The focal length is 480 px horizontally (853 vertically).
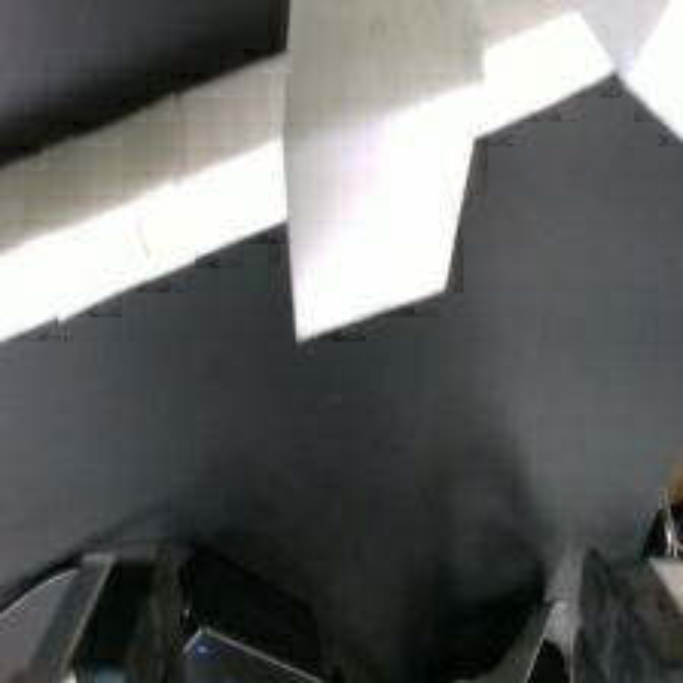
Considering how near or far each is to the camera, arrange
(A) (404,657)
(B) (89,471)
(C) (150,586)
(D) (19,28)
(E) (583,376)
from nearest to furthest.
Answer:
(C) (150,586)
(D) (19,28)
(B) (89,471)
(E) (583,376)
(A) (404,657)

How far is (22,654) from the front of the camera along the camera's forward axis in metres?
0.308

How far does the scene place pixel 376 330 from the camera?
0.867 feet

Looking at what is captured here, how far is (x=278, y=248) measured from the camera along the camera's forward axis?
0.737 feet

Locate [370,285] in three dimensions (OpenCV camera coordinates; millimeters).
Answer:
(5, -6, 103)

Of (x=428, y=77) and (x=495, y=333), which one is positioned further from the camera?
(x=495, y=333)

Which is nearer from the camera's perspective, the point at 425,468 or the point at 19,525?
the point at 19,525

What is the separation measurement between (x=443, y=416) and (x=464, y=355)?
1.29 inches

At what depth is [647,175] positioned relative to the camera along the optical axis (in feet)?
0.867

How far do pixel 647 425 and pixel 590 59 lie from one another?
0.271 m

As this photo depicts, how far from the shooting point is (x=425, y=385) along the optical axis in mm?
295

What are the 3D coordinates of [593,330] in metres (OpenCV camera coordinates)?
(0.160, -0.002, 0.313)

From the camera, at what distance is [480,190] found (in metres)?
0.240

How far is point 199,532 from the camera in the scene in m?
0.302

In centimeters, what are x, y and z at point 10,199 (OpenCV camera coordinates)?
(-11.6, -2.7, 16.7)

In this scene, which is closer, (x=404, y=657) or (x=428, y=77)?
(x=428, y=77)

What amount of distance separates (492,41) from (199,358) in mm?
158

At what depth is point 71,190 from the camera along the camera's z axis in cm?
16.6

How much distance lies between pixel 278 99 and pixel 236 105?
1.6cm

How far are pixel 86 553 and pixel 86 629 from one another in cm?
24.7

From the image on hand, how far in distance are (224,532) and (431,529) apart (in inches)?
6.26

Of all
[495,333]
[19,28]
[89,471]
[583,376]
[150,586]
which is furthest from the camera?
[583,376]

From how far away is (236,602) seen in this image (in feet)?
1.032
